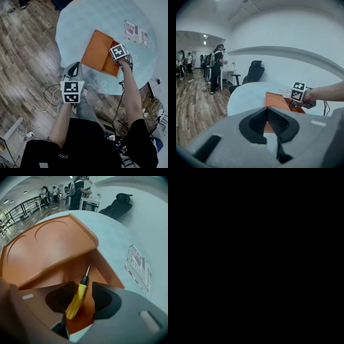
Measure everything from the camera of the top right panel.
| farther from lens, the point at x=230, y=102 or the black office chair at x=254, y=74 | The black office chair at x=254, y=74 |
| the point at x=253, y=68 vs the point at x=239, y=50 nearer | The point at x=253, y=68 |
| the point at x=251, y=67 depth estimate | 50 inches |
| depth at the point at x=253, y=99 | 15 inches |
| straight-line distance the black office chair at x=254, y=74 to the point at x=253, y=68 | 8 inches |
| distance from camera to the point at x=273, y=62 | 39 inches |
